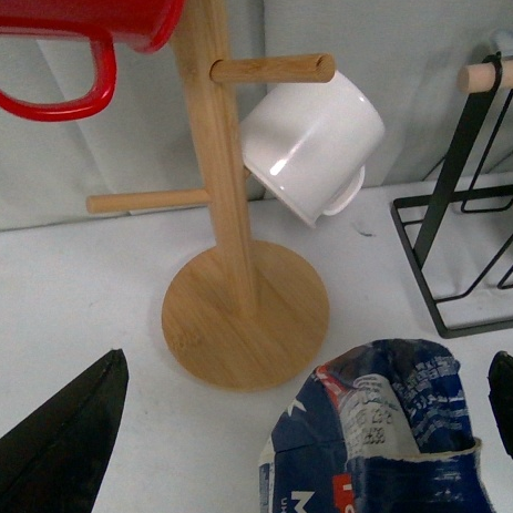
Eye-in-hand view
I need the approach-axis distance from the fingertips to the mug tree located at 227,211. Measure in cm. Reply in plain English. Roughly 13.5 cm ahead of the tips.
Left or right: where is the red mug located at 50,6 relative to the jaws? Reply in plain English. That's left.
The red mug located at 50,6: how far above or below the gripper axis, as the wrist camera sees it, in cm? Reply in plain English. 7.0 cm up.
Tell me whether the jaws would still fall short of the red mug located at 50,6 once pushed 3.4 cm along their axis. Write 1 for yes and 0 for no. 1
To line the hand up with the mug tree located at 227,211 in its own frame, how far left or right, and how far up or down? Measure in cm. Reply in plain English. Go 2.5 cm left and 2.3 cm down.
